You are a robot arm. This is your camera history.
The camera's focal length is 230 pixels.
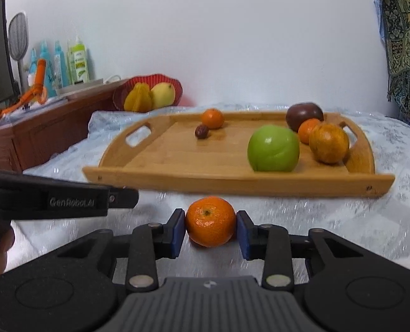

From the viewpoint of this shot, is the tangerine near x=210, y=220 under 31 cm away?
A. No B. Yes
B. Yes
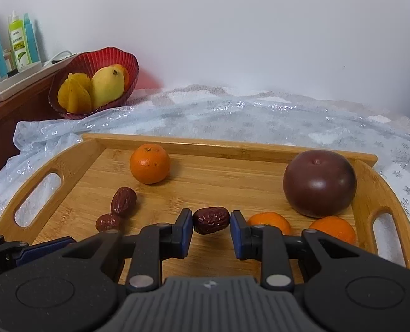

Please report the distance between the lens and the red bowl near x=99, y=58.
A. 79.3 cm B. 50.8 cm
B. 50.8 cm
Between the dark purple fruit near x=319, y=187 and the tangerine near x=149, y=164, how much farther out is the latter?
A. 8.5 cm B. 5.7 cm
B. 5.7 cm
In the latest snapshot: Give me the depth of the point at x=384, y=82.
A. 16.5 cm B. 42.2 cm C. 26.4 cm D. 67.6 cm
B. 42.2 cm
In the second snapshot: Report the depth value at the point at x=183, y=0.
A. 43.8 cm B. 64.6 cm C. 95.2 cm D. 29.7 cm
A. 43.8 cm
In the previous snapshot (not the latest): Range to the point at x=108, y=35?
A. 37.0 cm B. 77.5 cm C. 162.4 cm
B. 77.5 cm
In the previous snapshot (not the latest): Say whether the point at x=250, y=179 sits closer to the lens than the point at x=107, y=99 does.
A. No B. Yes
B. Yes
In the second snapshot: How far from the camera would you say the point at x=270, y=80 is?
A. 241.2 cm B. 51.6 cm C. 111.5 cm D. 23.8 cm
B. 51.6 cm
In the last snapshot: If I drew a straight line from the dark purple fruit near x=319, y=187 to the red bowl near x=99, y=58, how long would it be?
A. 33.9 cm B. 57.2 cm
B. 57.2 cm
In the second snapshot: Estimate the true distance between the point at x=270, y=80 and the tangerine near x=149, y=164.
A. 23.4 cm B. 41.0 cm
B. 41.0 cm
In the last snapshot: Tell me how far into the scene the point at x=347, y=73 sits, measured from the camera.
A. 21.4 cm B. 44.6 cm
B. 44.6 cm
